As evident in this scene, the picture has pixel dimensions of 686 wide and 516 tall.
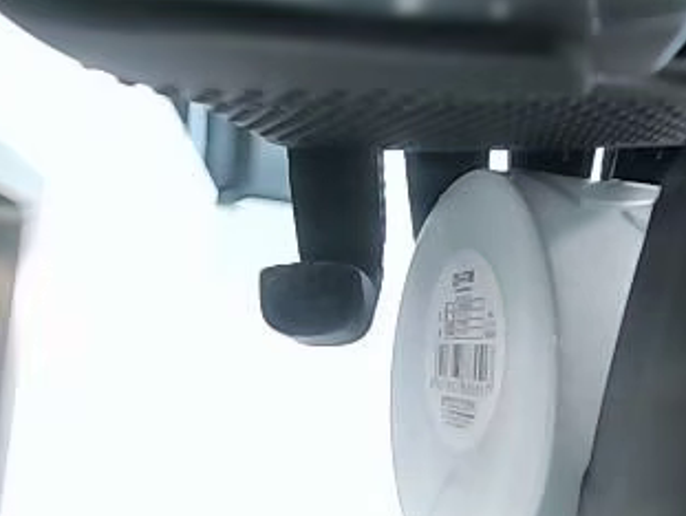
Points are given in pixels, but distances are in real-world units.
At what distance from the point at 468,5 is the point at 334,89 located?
0.017 meters

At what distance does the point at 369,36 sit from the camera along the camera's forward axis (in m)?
0.054

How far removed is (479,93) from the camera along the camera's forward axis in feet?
0.205

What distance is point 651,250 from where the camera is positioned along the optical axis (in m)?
0.057

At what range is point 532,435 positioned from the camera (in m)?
0.073

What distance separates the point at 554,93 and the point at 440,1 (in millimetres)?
16

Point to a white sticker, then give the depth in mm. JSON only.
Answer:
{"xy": [470, 353], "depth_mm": 87}

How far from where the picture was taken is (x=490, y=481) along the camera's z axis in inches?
3.13

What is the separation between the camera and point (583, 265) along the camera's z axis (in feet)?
0.244

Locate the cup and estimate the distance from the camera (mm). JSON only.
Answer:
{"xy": [484, 497], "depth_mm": 81}

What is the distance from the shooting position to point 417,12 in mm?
51

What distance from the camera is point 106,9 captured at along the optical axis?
0.183ft

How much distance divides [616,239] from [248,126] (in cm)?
4.6

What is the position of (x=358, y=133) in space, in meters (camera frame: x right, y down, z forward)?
(0.002, -0.015, 0.086)

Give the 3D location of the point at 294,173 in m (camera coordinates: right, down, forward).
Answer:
(-0.008, -0.016, 0.131)
